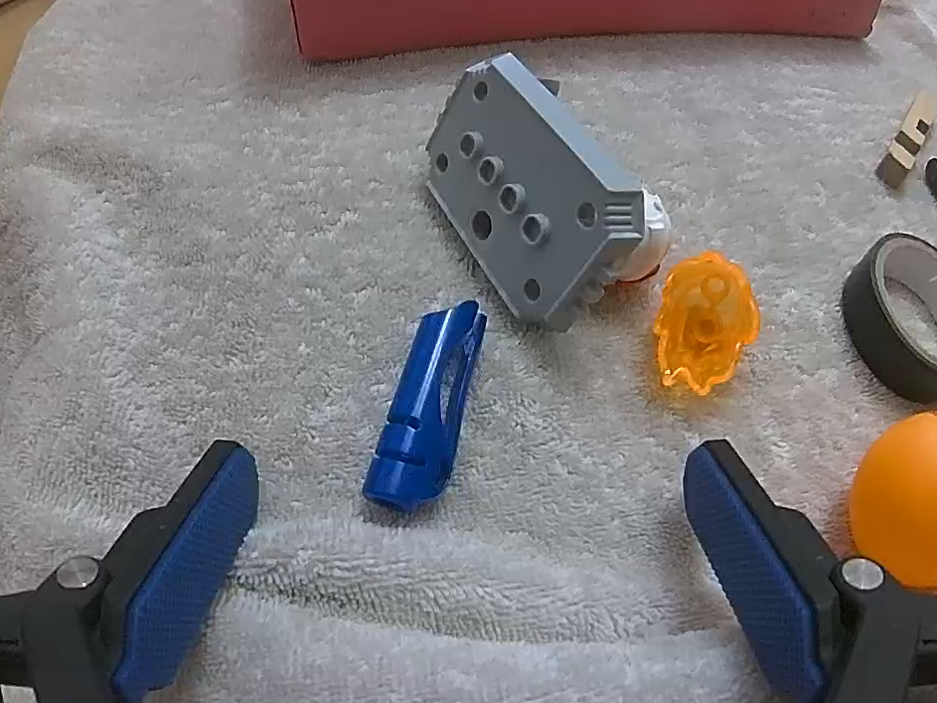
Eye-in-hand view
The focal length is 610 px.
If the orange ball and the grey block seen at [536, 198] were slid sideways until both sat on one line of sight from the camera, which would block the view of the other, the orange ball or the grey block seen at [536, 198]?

the orange ball

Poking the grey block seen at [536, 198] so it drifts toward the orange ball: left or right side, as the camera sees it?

left

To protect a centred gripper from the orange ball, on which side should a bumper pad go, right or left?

right

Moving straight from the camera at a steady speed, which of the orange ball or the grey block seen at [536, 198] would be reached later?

the grey block

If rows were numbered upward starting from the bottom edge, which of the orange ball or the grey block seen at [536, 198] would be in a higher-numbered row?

the grey block

